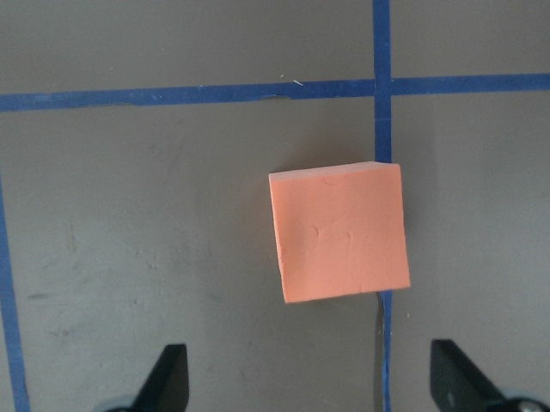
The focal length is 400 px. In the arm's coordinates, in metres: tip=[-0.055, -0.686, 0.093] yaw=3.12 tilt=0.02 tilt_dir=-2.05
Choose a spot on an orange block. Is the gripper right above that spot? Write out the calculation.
Orange block: pixel (337, 214)
Going straight down, the gripper lands at: (295, 287)
Gap right in the image ≈ 0.016 m
Gap up in the image ≈ 0.053 m
Image right, in the arm's axes = (cos(yaw), sin(yaw)) = (cos(3.12), sin(3.12)) = (-1.000, 0.022)
Image up, in the arm's axes = (-sin(yaw), cos(yaw)) = (-0.022, -1.000)
Move = gap right × image right + gap up × image up = 0.016 × (-1.000, 0.022) + 0.053 × (-0.022, -1.000) = (-0.017, -0.053) m
New position = tip + move = (-0.055, -0.686) + (-0.017, -0.053) = (-0.072, -0.739) m
Length of the move = √((-0.017)² + (-0.053)²) = 0.056 m
Lined up (within 0.02 m)? 0.056 ≥ 0.02, so no
